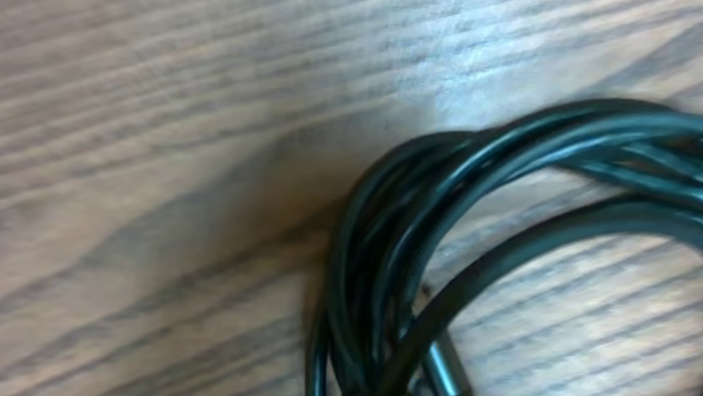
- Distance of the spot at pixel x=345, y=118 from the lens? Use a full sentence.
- The z-distance from the camera to the spot at pixel x=345, y=118 is 12.7 centimeters.
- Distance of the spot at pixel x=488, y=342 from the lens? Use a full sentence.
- The z-distance from the camera to the spot at pixel x=488, y=342 is 12.9 centimeters.
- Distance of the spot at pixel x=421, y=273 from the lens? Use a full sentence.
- The z-distance from the camera to the spot at pixel x=421, y=273 is 11.7 centimeters.
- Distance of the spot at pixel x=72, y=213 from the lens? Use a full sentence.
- The z-distance from the camera to the spot at pixel x=72, y=213 is 13.2 centimeters.
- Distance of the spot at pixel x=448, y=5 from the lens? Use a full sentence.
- The z-distance from the camera to the spot at pixel x=448, y=5 is 12.3 centimeters.
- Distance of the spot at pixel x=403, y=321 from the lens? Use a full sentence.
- The z-distance from the camera to the spot at pixel x=403, y=321 is 11.3 centimeters.
